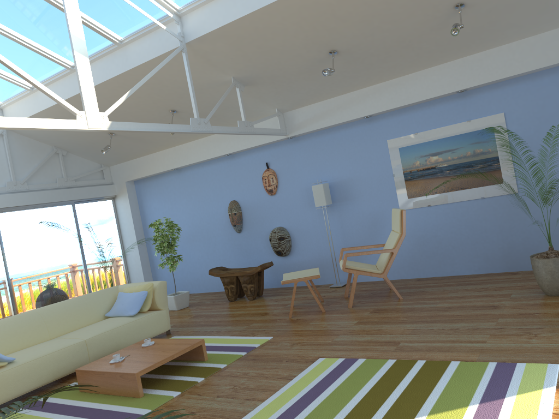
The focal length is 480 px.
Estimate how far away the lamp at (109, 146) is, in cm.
767.1
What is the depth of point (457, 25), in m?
4.628
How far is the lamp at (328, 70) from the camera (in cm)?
545.9
